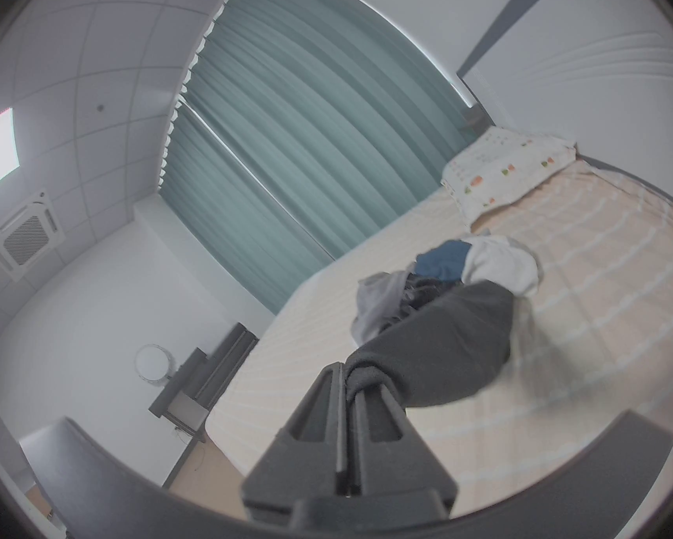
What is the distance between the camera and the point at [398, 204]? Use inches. About 60.6 in from the camera.
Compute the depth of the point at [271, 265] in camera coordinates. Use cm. Close to 246.6 cm.
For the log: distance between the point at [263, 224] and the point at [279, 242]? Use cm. The distance is about 26.3 cm.
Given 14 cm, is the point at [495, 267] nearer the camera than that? no
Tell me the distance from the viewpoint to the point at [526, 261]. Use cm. Looks like 29.1 cm.
